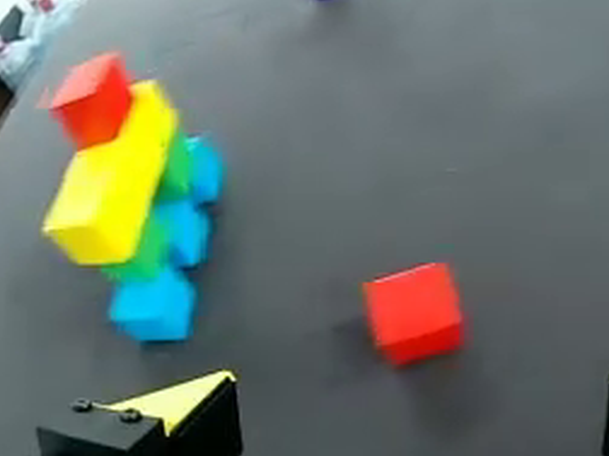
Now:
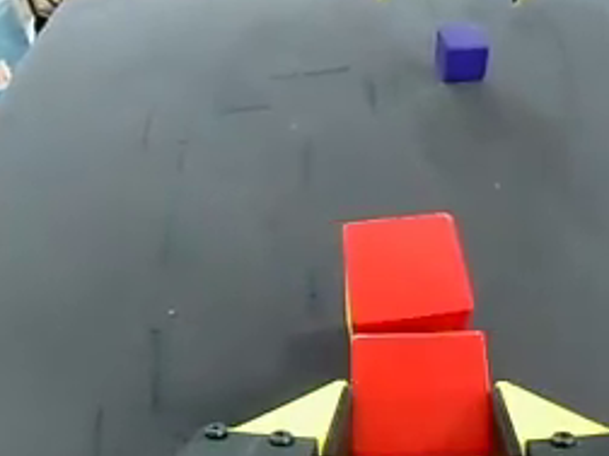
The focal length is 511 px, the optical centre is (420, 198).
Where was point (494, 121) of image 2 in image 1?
[344, 28]
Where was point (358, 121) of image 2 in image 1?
[240, 45]
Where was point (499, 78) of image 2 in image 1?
out of view
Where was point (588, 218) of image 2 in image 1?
[389, 87]
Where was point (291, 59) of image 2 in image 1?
[214, 10]
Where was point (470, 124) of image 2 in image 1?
[322, 33]
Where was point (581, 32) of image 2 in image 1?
out of view
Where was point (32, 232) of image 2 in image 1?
[33, 155]
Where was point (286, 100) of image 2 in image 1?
[200, 39]
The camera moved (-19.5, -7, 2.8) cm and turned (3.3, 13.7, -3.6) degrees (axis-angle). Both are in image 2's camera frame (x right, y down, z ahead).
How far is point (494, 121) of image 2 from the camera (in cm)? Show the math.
Match in image 1: (344, 28)
Lens distortion: too large to triangulate
Estimated depth: about 34.1 cm
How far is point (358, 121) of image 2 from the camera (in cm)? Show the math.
Match in image 1: (240, 45)
Lens distortion: too large to triangulate
Estimated depth: about 33.4 cm
